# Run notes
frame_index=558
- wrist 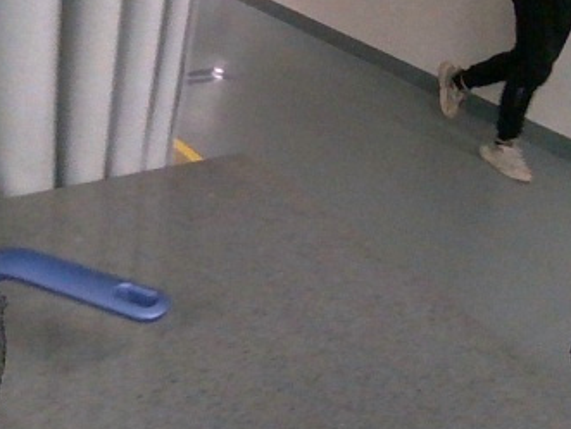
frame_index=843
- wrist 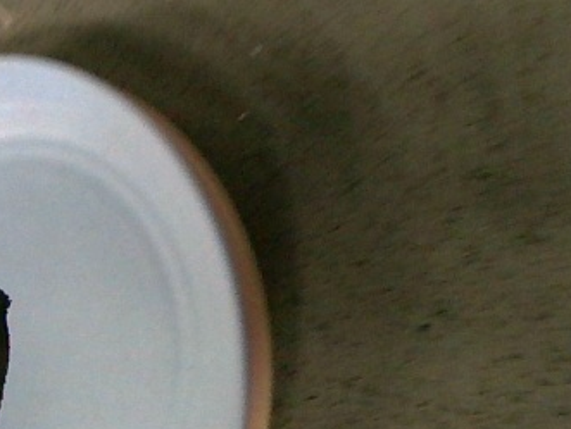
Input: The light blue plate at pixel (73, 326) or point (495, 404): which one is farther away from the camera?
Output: light blue plate at pixel (73, 326)
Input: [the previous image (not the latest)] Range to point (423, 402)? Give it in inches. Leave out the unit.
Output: 22.6
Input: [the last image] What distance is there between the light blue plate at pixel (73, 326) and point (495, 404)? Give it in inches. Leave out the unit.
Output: 5.9
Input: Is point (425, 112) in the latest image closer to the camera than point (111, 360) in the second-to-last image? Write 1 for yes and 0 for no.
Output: 1
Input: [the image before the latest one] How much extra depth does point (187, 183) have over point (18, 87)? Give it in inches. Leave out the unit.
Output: 7.0
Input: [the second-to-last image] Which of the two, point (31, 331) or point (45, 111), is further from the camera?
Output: point (45, 111)
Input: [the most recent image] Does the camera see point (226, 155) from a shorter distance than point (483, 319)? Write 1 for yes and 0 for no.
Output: 0
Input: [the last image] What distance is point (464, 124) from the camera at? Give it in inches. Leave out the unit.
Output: 9.0
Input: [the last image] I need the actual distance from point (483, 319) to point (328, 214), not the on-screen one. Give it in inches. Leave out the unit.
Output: 2.4
